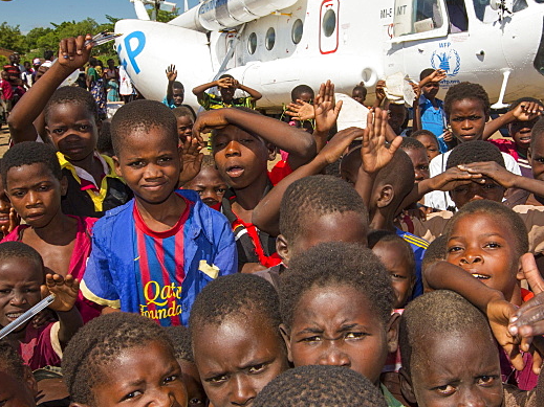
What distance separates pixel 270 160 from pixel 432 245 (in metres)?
6.68

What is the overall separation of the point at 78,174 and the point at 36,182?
0.60 meters

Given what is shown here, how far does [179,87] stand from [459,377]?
784 cm

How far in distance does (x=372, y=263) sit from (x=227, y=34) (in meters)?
8.46

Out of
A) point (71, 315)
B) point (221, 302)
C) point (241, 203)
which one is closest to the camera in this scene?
point (221, 302)

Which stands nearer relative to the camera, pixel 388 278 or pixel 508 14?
pixel 388 278

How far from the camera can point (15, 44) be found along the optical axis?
142 feet

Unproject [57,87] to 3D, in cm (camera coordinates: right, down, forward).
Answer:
(-123, -67, 336)

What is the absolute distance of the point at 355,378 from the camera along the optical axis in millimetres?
1151

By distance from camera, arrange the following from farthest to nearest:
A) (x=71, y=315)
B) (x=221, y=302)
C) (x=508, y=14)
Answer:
(x=508, y=14), (x=71, y=315), (x=221, y=302)

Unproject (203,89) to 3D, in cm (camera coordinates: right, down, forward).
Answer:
(-74, -125, 627)

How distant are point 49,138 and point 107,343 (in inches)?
86.0

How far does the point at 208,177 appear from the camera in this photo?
3.33 m

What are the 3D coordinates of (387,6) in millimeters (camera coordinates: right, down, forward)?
(1280, -2184, 6171)

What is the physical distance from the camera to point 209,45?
10133 millimetres

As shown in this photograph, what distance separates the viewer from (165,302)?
8.00 feet

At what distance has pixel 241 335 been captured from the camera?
163cm

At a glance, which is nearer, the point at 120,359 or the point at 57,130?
the point at 120,359

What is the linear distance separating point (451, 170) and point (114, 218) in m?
1.60

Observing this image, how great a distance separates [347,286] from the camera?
5.14ft

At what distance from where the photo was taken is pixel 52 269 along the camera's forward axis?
277 cm

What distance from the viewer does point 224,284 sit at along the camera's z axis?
1.78m

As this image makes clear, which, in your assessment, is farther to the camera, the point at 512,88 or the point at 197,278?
the point at 512,88
